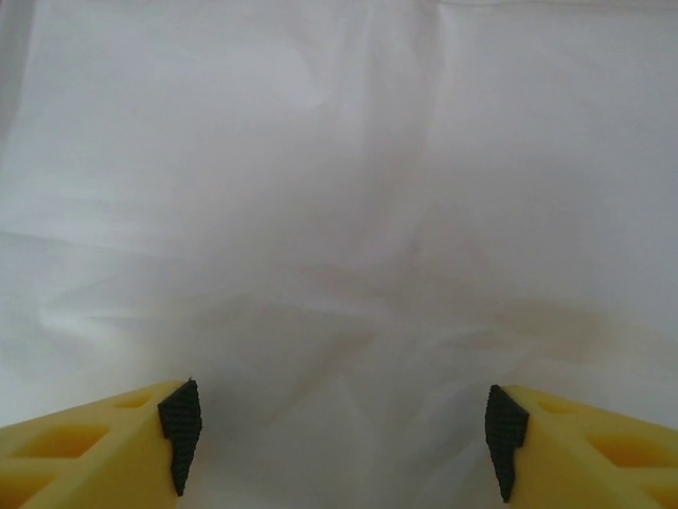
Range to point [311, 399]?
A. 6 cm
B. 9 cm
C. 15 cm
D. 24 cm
B
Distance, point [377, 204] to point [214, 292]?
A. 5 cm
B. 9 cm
A
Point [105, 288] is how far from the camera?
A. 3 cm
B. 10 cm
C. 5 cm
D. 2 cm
B
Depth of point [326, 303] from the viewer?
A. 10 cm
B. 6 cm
A
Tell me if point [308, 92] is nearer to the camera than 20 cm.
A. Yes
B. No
A
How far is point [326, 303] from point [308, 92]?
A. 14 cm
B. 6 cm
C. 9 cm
B
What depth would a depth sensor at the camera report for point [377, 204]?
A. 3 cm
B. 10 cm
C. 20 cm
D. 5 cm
B
